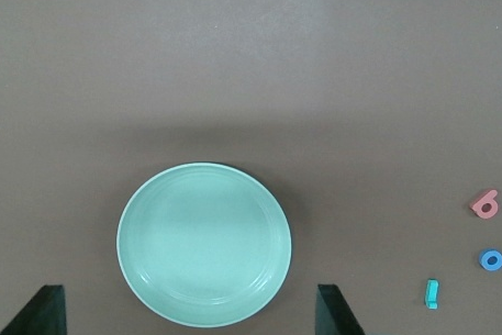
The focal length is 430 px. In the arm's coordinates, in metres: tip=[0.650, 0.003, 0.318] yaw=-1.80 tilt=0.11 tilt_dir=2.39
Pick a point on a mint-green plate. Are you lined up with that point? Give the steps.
Mint-green plate: at (204, 235)
Where the gripper would land: (225, 135)
Offset right in the image ≈ -0.026 m
Offset up in the image ≈ -0.118 m
Image right, in the arm's axes = (cos(yaw), sin(yaw)) = (cos(-1.80), sin(-1.80)) = (-0.227, -0.974)
Image up, in the arm's axes = (-sin(yaw), cos(yaw)) = (0.974, -0.227)
Move = offset right × image right + offset up × image up = -0.026 × (-0.227, -0.974) + (-0.118) × (0.974, -0.227) = (-0.109, 0.052) m
Goal = tip + move = (0.650, 0.003) + (-0.109, 0.052) = (0.541, 0.055) m
Distance to move = √((-0.109)² + 0.052²) = 0.121 m
Lined up (within 0.02 m)? 0.121 ≥ 0.02, so no
